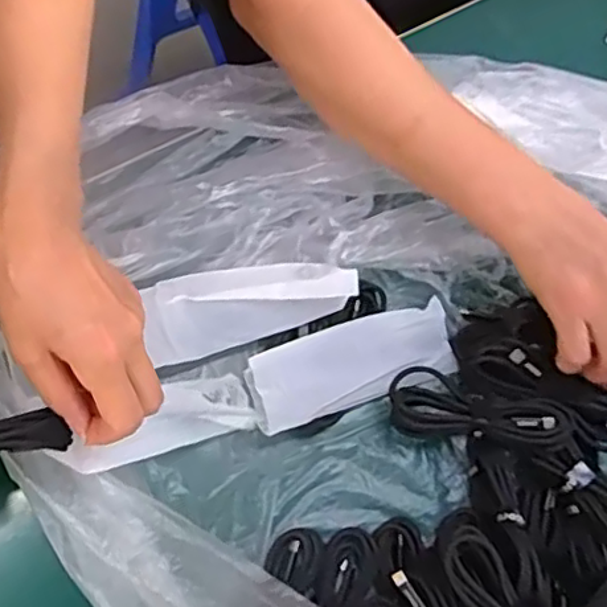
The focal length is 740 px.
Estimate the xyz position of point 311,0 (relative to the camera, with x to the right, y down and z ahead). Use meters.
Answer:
(0.003, -0.181, 0.449)

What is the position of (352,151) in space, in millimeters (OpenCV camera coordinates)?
(31, -104, 515)

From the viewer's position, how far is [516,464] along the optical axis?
19.57 inches

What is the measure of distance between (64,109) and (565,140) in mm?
343

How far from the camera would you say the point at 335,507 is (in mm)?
490

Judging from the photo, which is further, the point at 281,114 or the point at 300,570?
the point at 281,114

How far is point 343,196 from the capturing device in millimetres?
514

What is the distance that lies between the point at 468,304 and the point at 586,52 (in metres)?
0.238

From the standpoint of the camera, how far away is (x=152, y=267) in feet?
1.508

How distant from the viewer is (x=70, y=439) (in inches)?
15.24

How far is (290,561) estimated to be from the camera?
0.461 metres

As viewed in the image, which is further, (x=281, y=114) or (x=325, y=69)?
(x=281, y=114)

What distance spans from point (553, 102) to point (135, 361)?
1.181 feet

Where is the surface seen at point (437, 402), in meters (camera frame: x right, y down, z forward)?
(0.083, 0.064, 0.490)

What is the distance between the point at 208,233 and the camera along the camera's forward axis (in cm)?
48.0

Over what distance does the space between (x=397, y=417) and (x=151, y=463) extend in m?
0.161

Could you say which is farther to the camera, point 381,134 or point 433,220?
point 433,220

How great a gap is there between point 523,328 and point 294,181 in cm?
17.5

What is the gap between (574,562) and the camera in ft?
1.566

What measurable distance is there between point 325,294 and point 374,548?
16.3cm

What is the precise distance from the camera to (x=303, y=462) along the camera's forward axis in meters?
0.493
